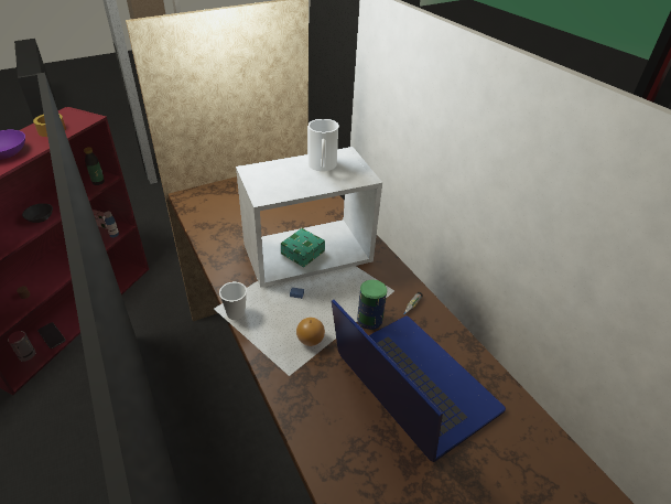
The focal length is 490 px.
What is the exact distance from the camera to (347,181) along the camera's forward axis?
4.243 feet

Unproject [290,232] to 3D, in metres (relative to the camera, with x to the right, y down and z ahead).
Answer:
(-0.144, -0.063, 1.543)

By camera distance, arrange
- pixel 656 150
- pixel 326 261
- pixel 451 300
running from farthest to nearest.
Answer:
pixel 451 300 → pixel 326 261 → pixel 656 150

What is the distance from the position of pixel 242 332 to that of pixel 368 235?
1.496ft

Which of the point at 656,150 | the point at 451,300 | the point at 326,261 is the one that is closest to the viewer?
the point at 656,150

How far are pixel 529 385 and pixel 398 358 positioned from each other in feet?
1.702

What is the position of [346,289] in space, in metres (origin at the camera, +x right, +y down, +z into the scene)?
(0.029, 0.105, 1.381)

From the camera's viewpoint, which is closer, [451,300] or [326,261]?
[326,261]

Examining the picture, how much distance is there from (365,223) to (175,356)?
3.528ft

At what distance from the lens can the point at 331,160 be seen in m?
1.314

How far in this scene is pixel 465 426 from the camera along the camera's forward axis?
1070 millimetres

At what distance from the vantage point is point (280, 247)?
1.444 meters

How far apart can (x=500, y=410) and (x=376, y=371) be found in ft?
0.986

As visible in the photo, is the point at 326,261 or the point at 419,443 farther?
the point at 326,261

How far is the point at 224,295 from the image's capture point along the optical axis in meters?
1.263

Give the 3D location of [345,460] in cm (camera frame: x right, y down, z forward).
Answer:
(1.9, 42.5, 100.7)

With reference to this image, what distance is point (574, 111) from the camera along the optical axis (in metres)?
1.091

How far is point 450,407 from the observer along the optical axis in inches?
43.37

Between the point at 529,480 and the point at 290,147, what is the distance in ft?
4.329

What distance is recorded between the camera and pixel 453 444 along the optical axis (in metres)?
1.035

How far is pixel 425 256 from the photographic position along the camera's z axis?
176.0 centimetres

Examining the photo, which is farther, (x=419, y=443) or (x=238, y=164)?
(x=238, y=164)

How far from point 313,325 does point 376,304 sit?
0.532 ft
